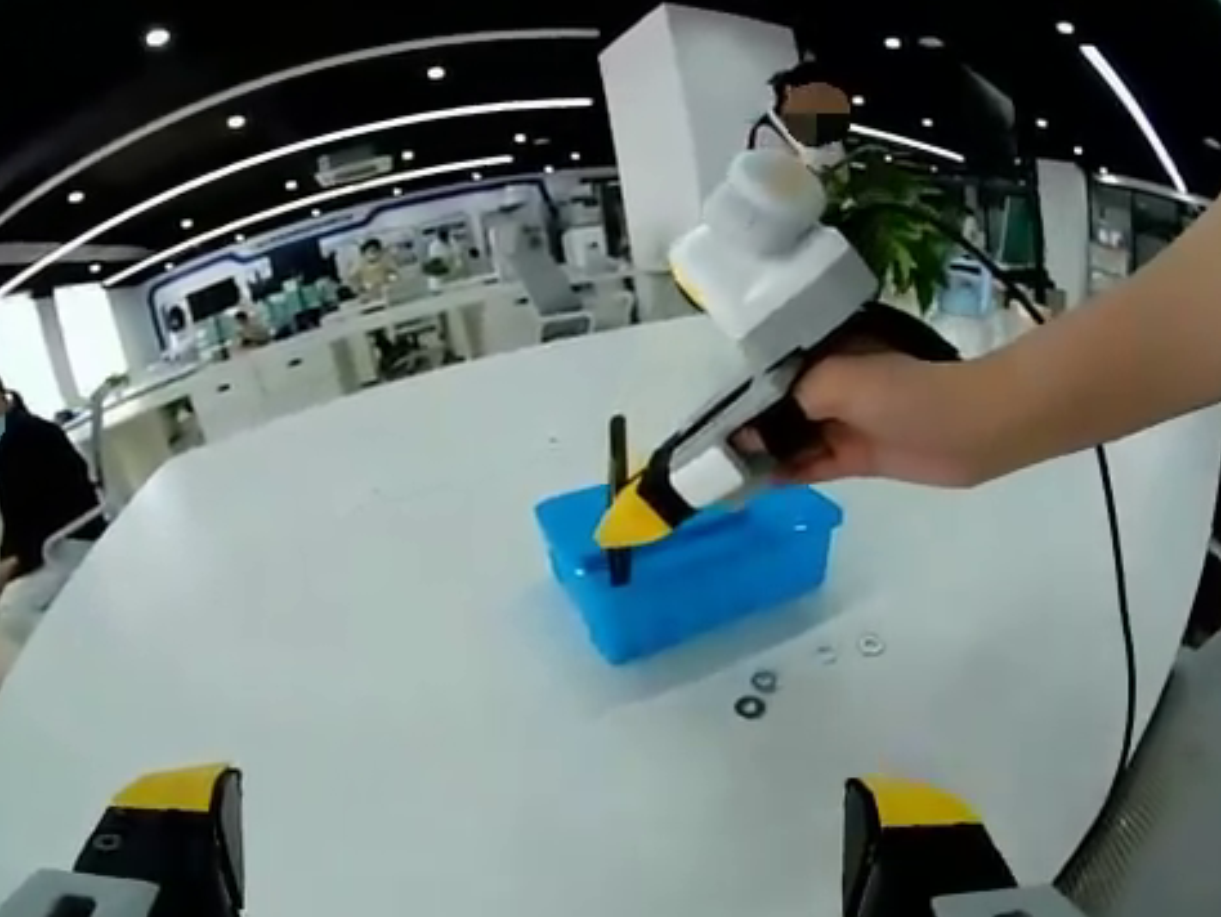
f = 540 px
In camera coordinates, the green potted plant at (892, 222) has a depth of 526mm.
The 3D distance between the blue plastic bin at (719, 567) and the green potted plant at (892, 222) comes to 593mm.
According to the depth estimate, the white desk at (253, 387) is 2306mm from the camera.
